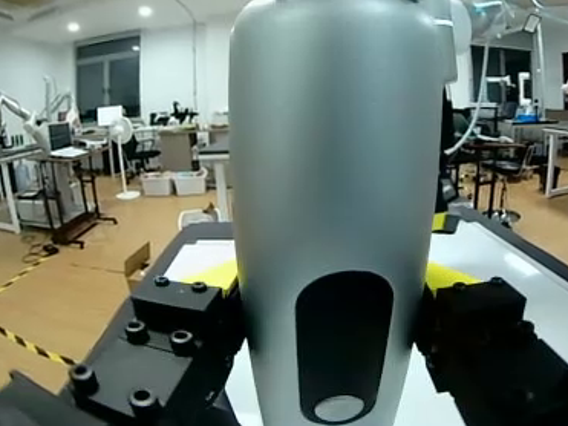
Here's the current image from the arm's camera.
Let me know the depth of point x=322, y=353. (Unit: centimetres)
~8.3 centimetres
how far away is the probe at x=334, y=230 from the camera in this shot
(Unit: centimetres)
~7.2 centimetres
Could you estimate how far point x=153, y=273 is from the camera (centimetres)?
~50.8 centimetres
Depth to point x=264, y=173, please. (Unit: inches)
~2.9 inches
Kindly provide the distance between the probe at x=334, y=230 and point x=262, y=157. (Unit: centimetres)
~2.3 centimetres
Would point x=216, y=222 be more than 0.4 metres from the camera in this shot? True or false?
true
